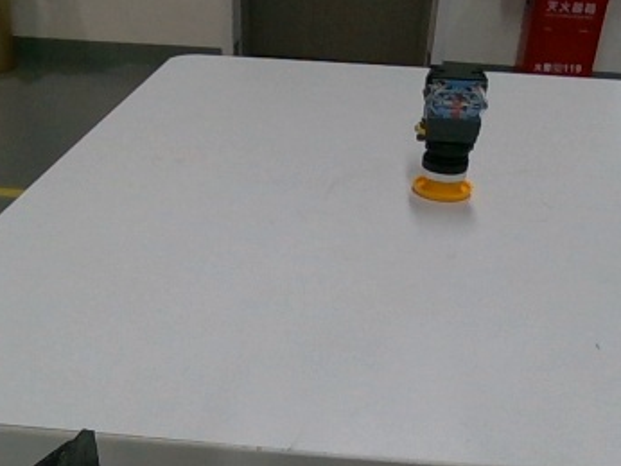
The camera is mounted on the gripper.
depth from camera for the yellow button near (449, 135)
(Unit: metres) Roughly is fine. Answer in a sentence.
Answer: That's 0.46 meters.
please estimate depth for the surface at (243, 246)
(Unit: metres) Roughly is fine. Tell me briefly.
Answer: 0.40 meters, roughly.
What is the range offset of the surface at (169, 228) behind the surface at (526, 362) (metres)? Roughly is fine. Answer in a sentence.
Answer: My estimate is 0.11 meters.
How far is the surface at (393, 395) from where the picture was taken (metres)? Roughly is fine. Tell me briefly.
Answer: About 0.28 meters from the camera.
Which of these is closer to the viewer: the surface at (431, 113) or the surface at (446, 414)? Answer in a sentence.
Answer: The nearer one is the surface at (446, 414).
From this vantage point, how far off is the surface at (34, 212) (metres)? Roughly is fine. Tell me briefly.
Answer: Roughly 0.44 meters from the viewpoint.
